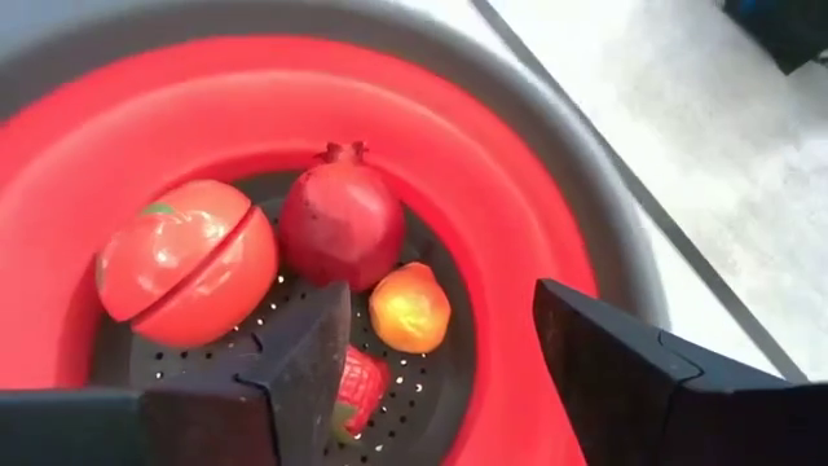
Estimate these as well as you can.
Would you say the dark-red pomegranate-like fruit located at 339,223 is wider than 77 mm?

no

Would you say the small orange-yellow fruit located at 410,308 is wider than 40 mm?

no

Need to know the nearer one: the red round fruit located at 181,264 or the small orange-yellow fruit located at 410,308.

the red round fruit

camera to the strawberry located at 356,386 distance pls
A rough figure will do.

around 14 cm

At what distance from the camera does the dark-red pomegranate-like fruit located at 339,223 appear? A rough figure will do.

around 14 cm

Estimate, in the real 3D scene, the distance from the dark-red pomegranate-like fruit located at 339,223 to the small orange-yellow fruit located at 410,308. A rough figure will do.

around 4 cm

